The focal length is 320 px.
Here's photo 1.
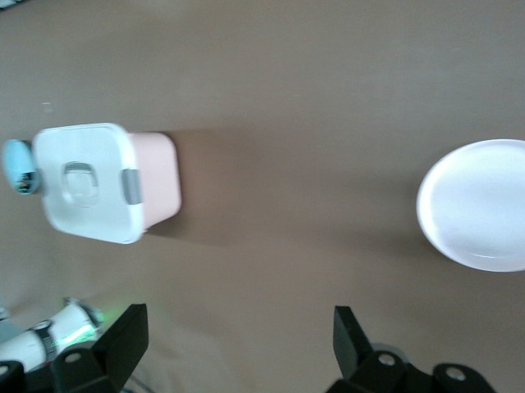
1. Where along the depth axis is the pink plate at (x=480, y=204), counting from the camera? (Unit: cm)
Looking through the camera, the pink plate at (x=480, y=204) is about 44.8 centimetres away.
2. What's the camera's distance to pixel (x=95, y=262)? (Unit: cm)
The range from the camera to pixel (x=95, y=262) is 98.0 centimetres.
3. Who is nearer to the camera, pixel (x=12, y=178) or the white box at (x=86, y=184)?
Of pixel (x=12, y=178) and the white box at (x=86, y=184), the lower depth value goes to the white box at (x=86, y=184).
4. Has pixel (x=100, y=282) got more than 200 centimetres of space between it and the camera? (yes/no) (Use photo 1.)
No
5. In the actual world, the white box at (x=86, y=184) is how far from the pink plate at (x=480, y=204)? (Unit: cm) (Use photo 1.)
Taking depth into account, the white box at (x=86, y=184) and the pink plate at (x=480, y=204) are 70.4 centimetres apart.
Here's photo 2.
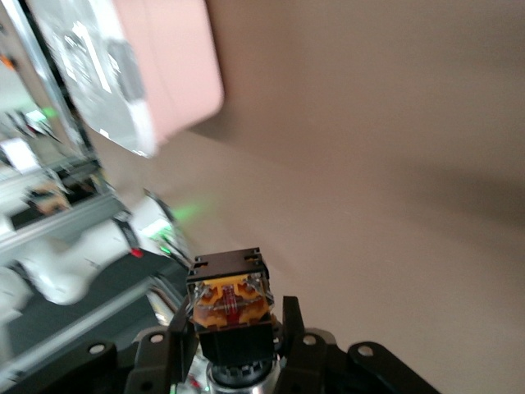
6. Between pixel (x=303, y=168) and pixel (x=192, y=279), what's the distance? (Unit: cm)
The direct distance between pixel (x=303, y=168) and pixel (x=192, y=279) works out to 31.8 centimetres.
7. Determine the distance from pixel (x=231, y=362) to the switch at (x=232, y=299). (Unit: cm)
The distance separating pixel (x=231, y=362) and the switch at (x=232, y=299) is roughly 2.9 centimetres.
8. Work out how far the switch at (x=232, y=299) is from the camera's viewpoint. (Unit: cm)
The depth of the switch at (x=232, y=299) is 13.9 centimetres.
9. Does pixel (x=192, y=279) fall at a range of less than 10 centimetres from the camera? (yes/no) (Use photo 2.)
No
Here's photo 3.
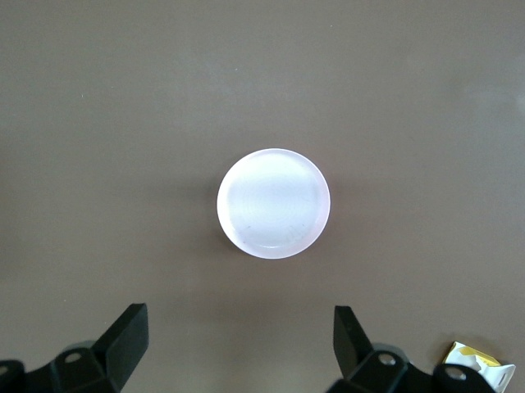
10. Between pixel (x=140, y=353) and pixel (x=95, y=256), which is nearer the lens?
Comparing how far pixel (x=95, y=256) and pixel (x=140, y=353) are from the camera, the nearer is pixel (x=140, y=353).
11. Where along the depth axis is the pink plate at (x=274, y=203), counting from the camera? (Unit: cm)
The pink plate at (x=274, y=203) sits 53.5 centimetres from the camera.
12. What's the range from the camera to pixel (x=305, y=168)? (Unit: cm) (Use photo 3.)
Along the camera's viewing axis, pixel (x=305, y=168) is 51.9 centimetres out.
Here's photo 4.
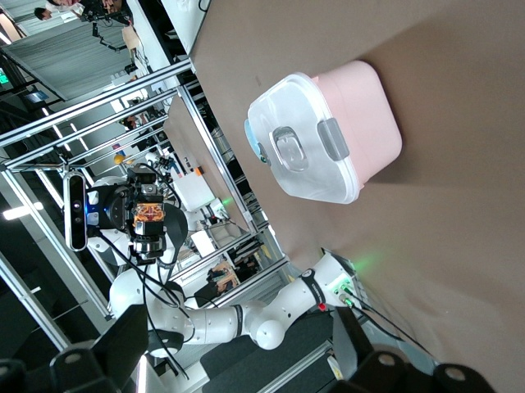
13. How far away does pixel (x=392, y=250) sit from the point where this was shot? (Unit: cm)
Measured from the camera, pixel (x=392, y=250) is 78.8 centimetres away.
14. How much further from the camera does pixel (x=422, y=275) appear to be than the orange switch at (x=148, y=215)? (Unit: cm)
The camera's distance to pixel (x=422, y=275) is greater than its distance to the orange switch at (x=148, y=215) by 24.7 centimetres.
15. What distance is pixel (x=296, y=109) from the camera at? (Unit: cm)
Looking through the camera, pixel (x=296, y=109) is about 53.1 centimetres away.
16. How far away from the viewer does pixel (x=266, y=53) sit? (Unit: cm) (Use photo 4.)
The camera is separated from pixel (x=266, y=53) by 85.4 centimetres.
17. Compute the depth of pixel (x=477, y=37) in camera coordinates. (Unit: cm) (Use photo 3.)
The camera sees pixel (x=477, y=37) at a depth of 50.5 centimetres.
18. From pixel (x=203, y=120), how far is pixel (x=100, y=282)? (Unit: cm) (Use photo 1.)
The distance from pixel (x=203, y=120) to pixel (x=100, y=282) is 66.2 centimetres.
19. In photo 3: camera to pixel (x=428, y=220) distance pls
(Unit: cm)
The scene depth at pixel (x=428, y=220) is 56.2 centimetres.
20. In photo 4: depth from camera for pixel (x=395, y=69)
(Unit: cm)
From where the picture was taken, pixel (x=395, y=69) is about 50.9 centimetres away.
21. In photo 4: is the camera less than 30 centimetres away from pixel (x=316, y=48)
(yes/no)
No
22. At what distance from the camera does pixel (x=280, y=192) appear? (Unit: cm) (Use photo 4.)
The range from the camera to pixel (x=280, y=192) is 133.1 centimetres.
